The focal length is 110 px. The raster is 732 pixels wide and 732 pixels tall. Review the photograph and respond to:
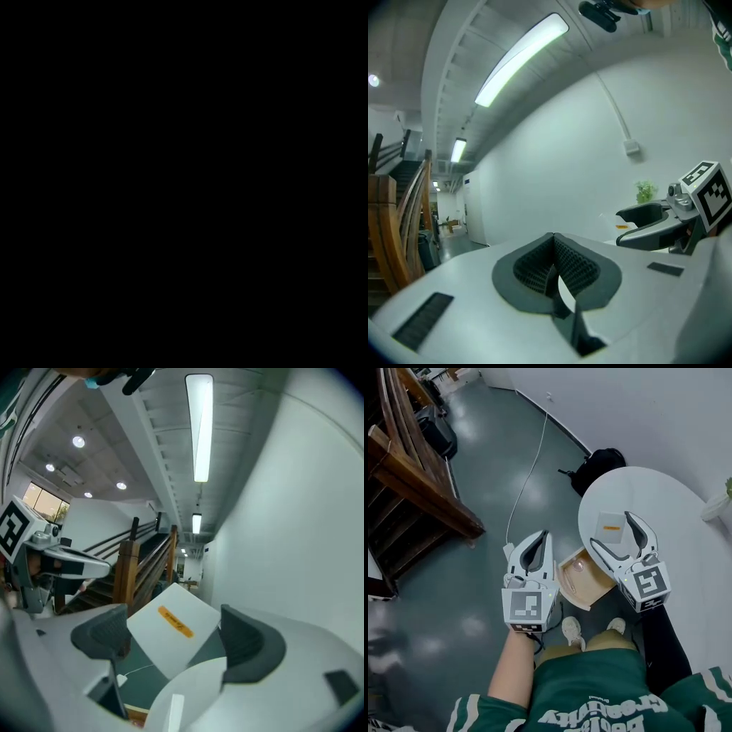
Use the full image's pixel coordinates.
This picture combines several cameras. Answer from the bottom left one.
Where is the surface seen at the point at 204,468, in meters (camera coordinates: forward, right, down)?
(1.071, 0.270, -0.944)

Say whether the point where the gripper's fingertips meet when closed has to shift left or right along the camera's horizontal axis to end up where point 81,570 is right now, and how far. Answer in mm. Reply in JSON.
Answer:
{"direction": "left", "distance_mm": 125}

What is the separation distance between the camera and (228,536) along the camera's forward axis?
192.6 centimetres

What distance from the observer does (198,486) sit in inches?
71.71

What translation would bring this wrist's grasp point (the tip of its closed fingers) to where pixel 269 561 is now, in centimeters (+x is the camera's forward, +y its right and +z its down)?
(62.1, 71.2, 3.4)

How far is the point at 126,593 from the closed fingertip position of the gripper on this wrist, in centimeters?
101.3

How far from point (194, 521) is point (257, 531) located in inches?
68.65

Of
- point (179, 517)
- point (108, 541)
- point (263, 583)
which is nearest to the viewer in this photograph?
point (263, 583)

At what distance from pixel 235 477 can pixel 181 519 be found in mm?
1985

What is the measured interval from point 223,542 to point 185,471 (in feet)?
5.245

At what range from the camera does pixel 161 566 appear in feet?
8.222

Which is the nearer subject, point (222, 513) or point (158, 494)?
point (158, 494)

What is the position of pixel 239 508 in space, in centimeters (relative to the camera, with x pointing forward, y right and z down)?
(140.1, 83.6, -59.7)

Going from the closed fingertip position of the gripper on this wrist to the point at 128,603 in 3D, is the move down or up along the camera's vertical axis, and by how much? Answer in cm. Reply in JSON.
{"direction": "down", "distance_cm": 48.2}

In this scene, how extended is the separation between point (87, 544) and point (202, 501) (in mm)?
2610

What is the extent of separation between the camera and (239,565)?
1.324 m

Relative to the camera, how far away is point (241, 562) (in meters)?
1.289

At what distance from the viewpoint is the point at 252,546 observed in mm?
1033

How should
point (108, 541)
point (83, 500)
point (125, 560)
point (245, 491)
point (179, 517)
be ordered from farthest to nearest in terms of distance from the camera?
point (179, 517) → point (108, 541) → point (83, 500) → point (245, 491) → point (125, 560)

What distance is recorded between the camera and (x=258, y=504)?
2.979ft

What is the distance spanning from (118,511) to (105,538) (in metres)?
0.887

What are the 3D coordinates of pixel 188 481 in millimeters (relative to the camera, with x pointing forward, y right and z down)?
(1724, 132, -1217)

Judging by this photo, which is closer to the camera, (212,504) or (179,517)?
(212,504)

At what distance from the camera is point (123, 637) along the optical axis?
0.066m

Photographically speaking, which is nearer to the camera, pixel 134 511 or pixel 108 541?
pixel 108 541

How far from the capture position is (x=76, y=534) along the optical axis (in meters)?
1.456

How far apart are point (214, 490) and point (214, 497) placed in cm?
19.7
